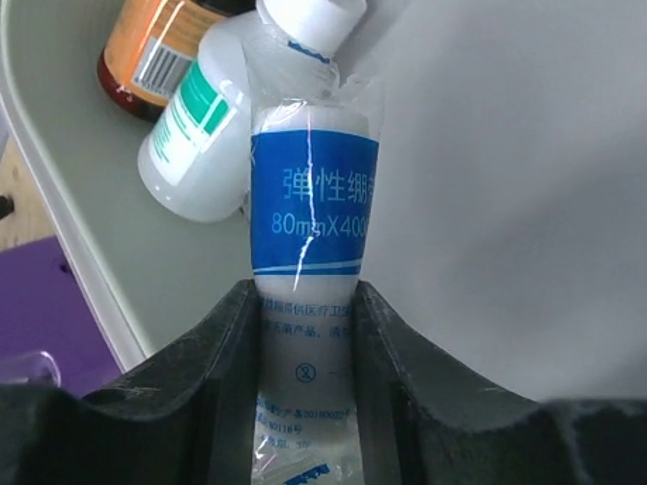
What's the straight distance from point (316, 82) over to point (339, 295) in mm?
78 millimeters

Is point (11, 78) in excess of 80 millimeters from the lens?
yes

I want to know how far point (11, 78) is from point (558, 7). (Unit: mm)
190 millimeters

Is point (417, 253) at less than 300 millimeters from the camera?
yes

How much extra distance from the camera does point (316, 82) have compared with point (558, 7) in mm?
27 millimeters

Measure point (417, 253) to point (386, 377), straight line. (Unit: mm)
112 millimeters

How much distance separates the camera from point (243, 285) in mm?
139 millimeters

